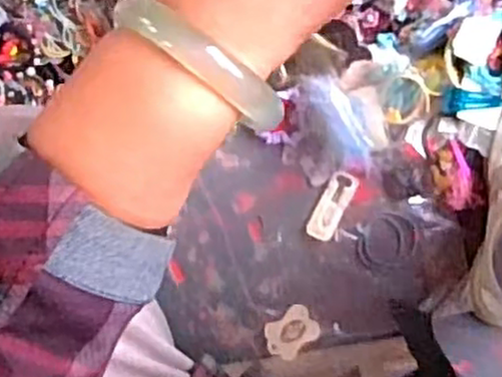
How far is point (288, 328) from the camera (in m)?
0.769
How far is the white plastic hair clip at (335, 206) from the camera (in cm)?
76.9
